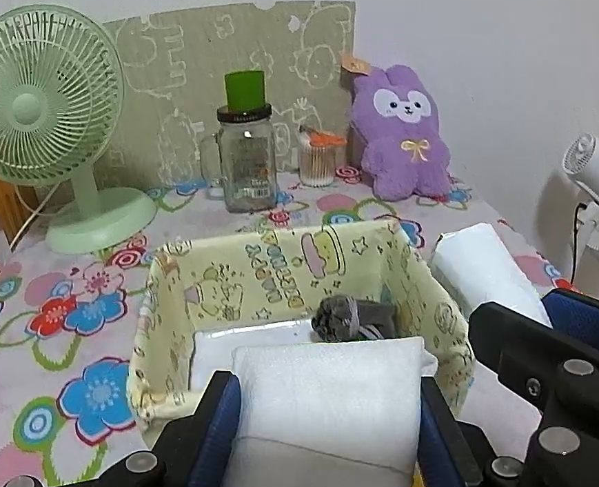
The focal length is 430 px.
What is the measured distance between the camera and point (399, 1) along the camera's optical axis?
23.36 inches

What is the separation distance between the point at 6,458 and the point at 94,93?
0.36 m

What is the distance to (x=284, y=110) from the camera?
66.3 centimetres

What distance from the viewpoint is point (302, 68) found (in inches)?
24.88

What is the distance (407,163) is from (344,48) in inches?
8.68

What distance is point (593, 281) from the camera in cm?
102.0

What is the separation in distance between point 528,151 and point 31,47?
86.1 centimetres

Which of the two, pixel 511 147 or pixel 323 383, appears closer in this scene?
pixel 323 383

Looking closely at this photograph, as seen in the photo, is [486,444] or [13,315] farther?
[13,315]

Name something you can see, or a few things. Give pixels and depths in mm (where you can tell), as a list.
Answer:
- white sheet (224, 354)
- patterned box (171, 336): 283 mm

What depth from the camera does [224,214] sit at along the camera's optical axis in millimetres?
579

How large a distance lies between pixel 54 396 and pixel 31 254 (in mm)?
294

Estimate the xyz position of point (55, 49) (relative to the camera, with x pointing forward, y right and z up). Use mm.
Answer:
(352, -252, 203)

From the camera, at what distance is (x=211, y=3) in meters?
0.56

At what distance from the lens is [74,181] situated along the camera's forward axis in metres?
0.53

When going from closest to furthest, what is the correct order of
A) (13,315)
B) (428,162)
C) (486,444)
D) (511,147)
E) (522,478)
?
(522,478)
(486,444)
(13,315)
(428,162)
(511,147)

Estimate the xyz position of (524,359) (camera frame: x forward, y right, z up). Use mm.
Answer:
(93, 57, -29)

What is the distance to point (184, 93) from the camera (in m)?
0.62
